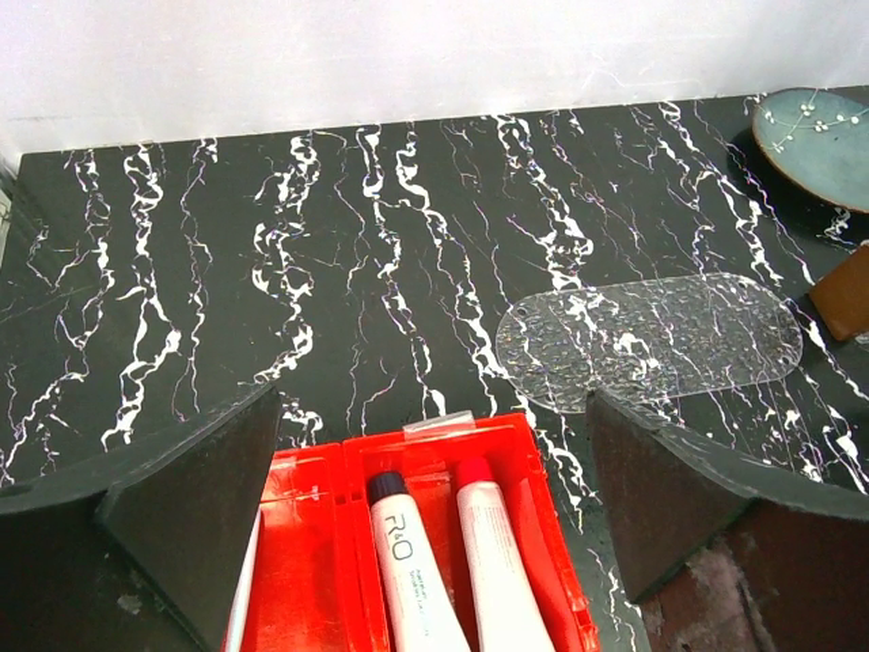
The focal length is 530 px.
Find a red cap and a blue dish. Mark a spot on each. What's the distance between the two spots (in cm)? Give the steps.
Red cap: pixel (475, 469), depth ≈ 36.8 cm
Blue dish: pixel (809, 132), depth ≈ 64.6 cm
Difference across the image ≈ 55.1 cm
Depth difference = 64.6 − 36.8 = 27.8 cm
Total distance = √(difference across the image² + depth difference²) = √(55.1² + 27.8²) = 61.7 cm
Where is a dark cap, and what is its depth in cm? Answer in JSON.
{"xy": [384, 485], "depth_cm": 36.0}
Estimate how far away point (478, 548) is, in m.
0.339
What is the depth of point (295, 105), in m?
0.549
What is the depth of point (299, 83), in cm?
53.0
